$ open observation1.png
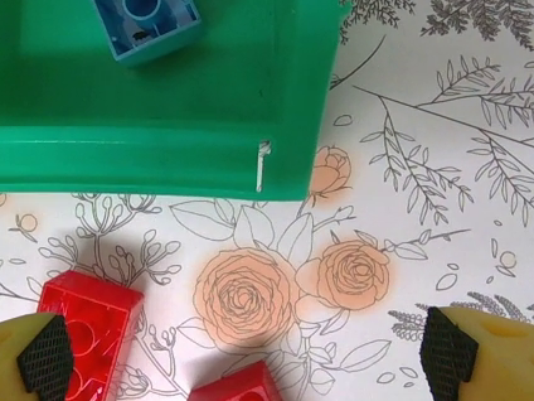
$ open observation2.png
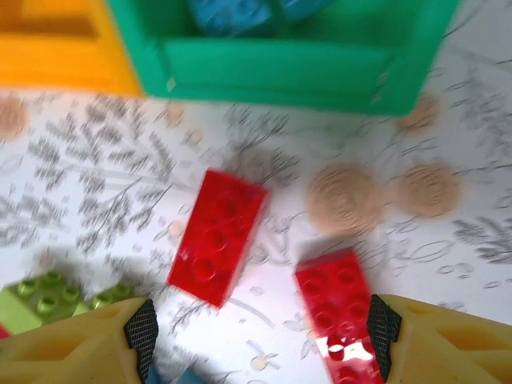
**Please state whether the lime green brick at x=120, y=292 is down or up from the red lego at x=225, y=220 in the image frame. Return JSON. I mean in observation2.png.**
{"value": "down"}

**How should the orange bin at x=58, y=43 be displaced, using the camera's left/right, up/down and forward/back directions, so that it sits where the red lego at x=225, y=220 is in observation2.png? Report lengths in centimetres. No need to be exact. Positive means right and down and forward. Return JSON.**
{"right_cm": 8, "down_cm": 8, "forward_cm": 1}

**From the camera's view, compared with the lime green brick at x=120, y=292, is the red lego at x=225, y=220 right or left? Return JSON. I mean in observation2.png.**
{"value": "right"}

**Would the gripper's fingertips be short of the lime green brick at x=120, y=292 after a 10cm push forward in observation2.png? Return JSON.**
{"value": false}

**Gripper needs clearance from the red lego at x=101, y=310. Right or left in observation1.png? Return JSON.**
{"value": "right"}

